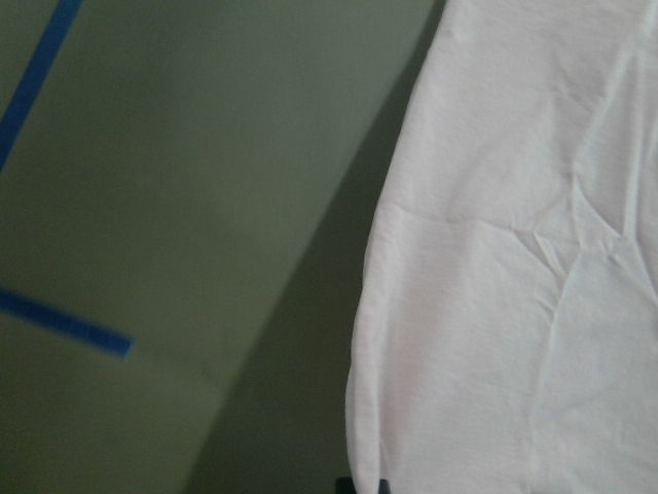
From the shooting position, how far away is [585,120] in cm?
25.2

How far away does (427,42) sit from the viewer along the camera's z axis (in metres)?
0.240

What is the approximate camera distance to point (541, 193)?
0.819 feet

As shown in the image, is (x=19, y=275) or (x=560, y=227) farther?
(x=560, y=227)

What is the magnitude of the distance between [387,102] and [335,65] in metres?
0.031

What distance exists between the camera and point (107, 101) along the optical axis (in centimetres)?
23.2

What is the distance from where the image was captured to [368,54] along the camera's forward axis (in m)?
0.238

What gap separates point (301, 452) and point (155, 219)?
0.134 m

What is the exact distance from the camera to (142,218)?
232mm

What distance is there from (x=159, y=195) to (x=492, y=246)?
0.169 meters

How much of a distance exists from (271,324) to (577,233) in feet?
0.539

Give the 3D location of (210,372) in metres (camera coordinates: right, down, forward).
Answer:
(-0.058, 0.060, 0.233)

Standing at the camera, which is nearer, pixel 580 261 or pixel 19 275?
pixel 19 275

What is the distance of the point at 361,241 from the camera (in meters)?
0.236

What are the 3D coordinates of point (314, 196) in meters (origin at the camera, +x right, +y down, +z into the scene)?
(-0.008, -0.026, 0.236)

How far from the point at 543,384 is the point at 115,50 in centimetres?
27.3

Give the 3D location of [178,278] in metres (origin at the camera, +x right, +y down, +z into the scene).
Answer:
(-0.074, 0.014, 0.233)

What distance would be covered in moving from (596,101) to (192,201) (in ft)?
0.709

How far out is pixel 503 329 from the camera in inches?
9.70

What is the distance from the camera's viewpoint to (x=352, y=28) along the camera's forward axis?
23.8cm

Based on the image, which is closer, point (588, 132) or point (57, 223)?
point (57, 223)
